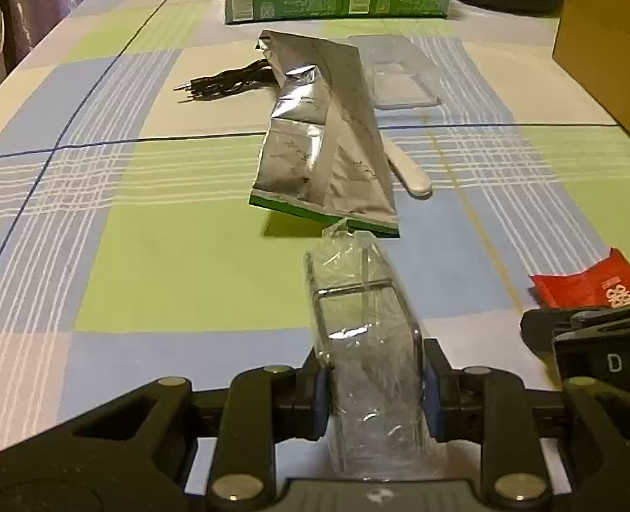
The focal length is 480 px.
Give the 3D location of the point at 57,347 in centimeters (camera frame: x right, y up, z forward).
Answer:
(-12.5, -4.5, 20.7)

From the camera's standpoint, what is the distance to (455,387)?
10.2cm

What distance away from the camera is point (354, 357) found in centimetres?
13.3

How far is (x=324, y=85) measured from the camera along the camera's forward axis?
0.866 feet

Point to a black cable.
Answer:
(222, 80)

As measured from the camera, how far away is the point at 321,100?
26.1cm

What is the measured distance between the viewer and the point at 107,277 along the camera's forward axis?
24.0cm

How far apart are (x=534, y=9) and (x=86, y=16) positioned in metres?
0.606

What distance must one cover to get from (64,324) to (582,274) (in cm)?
25.6

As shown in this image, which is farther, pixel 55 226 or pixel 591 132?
pixel 591 132

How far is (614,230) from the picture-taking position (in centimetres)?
25.6

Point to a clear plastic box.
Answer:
[366,330]

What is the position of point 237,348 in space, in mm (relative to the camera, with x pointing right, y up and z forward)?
(-34, -40, 209)

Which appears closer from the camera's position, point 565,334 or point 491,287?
point 565,334

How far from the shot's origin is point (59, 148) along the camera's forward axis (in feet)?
1.080

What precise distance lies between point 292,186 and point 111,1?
553 mm

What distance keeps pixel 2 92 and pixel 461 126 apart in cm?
44.8

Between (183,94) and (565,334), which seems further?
(183,94)

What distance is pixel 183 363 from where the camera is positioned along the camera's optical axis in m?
0.203
